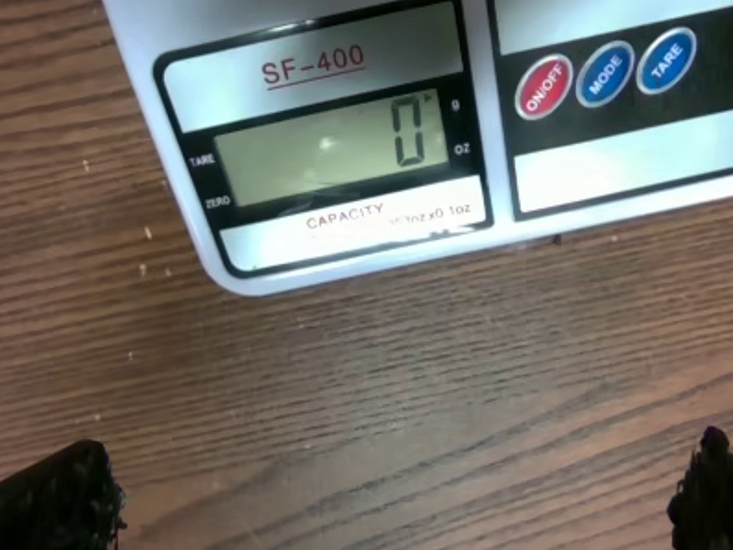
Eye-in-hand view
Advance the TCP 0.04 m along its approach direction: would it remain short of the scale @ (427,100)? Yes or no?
Yes
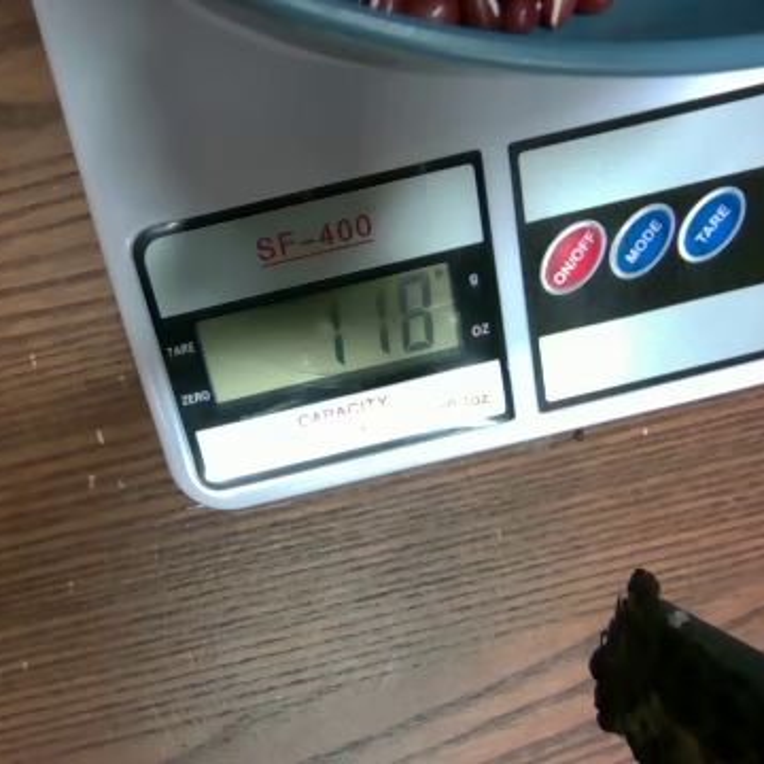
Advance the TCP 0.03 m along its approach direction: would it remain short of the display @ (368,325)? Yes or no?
Yes
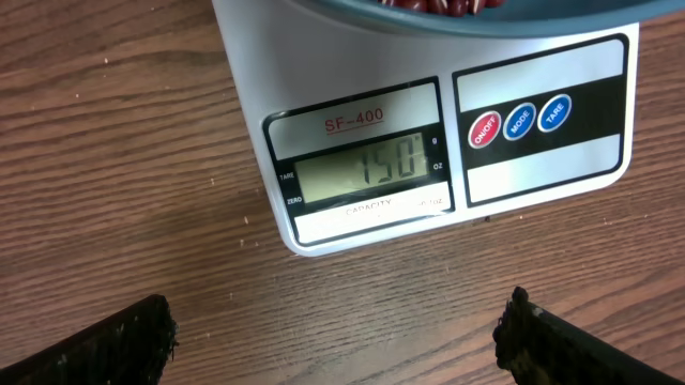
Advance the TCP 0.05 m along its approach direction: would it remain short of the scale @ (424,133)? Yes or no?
Yes
